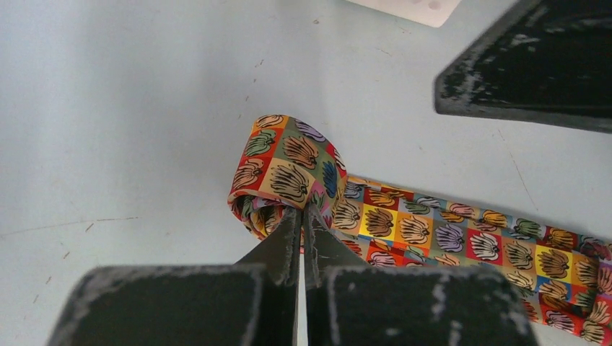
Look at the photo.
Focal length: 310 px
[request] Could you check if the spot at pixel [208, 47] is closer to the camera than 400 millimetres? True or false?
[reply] true
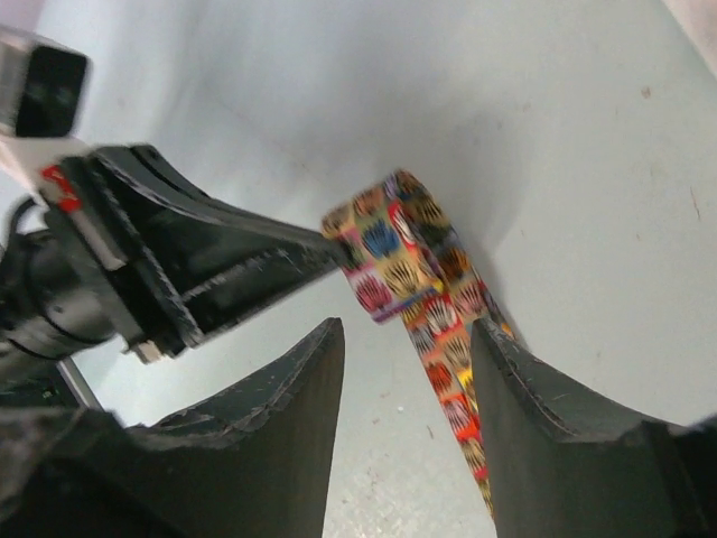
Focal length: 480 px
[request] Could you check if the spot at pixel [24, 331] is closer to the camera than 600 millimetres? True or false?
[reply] true
